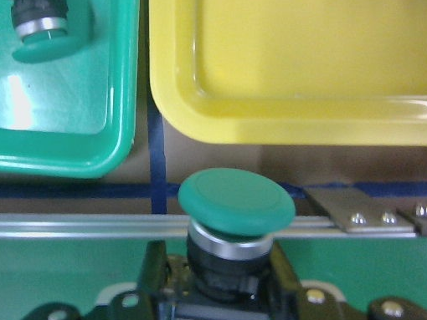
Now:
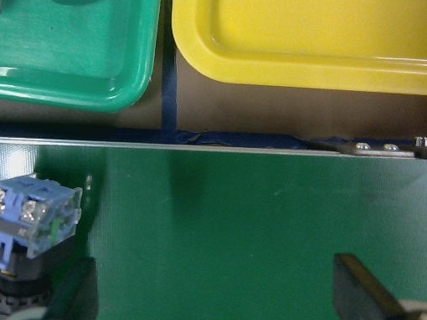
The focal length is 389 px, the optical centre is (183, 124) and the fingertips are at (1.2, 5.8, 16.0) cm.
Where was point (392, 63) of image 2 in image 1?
[396, 106]
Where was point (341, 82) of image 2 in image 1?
[338, 137]
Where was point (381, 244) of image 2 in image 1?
out of view
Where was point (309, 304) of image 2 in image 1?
out of view
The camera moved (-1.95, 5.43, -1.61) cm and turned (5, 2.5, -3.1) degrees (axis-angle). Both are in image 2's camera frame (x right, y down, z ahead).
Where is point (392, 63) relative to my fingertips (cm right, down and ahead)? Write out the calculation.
Same point in image 1: (396, 106)
Lens distortion: small
Without the rotation = (396, 106) rotated by (-5, -2.5, 3.1) degrees = (374, 151)
Shift in y = 151 - 63 = 88 px
Pixels from centre = 151 - 124 = 27 px
Depth = (focal length × move down - pixels from centre × move ahead) / shift = (389 × 5.43 - 27 × (-1.61)) / 88 = (2112.27 - (-43.47)) / 88 = 2155.74 / 88 = 24.5 cm
Right of the camera = (x - centre x) × depth / focal length = (392 - 183) × 24.5 / 389 = 13.2 cm
Down from the camera = (y - centre y) × depth / focal length = (63 - 124) × 24.5 / 389 = -3.8 cm
Offset = (right, down, depth) - fingertips = (13.2, -3.8, 24.5) - (1.2, 5.8, 16.0) = (12.0, -9.6, 8.5) cm
Between the fingers? no
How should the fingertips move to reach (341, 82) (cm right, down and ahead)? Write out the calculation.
Same point in image 1: (338, 137)
Lens distortion: small
Without the rotation = (338, 137) rotated by (-5, -2.5, 3.1) degrees = (318, 179)
Shift in y = 179 - 82 = 97 px
Pixels from centre = 179 - 124 = 55 px
Depth = (focal length × move down - pixels from centre × move ahead) / shift = (389 × 5.43 - 55 × (-1.61)) / 97 = (2112.27 - (-88.55)) / 97 = 2200.82 / 97 = 22.7 cm
Right of the camera = (x - centre x) × depth / focal length = (341 - 183) × 22.7 / 389 = 9.2 cm
Down from the camera = (y - centre y) × depth / focal length = (82 - 124) × 22.7 / 389 = -2.5 cm
Offset = (right, down, depth) - fingertips = (9.2, -2.5, 22.7) - (1.2, 5.8, 16.0) = (8.0, -8.3, 6.7) cm
Between the fingers? no
